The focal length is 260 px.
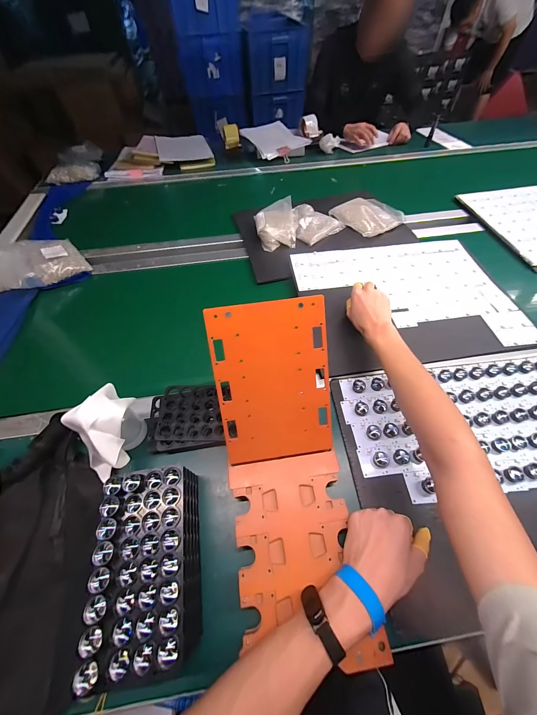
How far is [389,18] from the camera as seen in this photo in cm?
101.0

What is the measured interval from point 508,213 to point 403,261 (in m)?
0.423

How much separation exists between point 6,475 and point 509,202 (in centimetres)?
139.6

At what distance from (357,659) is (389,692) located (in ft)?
0.832

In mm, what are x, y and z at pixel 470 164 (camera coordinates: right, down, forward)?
(800, -765, 1034)

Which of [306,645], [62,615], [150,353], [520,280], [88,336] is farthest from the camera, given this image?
[150,353]

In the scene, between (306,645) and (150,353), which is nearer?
(306,645)

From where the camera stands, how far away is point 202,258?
76.9cm

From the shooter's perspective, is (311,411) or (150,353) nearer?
(311,411)

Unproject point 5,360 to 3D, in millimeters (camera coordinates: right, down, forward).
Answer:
(-591, 8, 589)

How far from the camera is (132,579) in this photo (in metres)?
0.290

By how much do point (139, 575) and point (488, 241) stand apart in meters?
1.044

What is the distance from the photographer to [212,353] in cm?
35.4

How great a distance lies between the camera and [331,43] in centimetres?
111.8

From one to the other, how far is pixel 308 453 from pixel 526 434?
0.373m

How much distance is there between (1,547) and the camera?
14.15 inches

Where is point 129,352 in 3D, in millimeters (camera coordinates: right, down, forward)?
(-503, -19, 950)

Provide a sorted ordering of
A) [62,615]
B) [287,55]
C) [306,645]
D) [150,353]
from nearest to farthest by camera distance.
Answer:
[306,645] < [62,615] < [150,353] < [287,55]

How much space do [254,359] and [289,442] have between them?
13.9 centimetres

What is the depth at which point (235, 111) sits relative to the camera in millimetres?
1833

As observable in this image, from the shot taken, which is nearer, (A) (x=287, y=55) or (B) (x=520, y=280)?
(B) (x=520, y=280)

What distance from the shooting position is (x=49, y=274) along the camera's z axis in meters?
0.665

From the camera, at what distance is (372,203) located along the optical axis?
0.826 metres
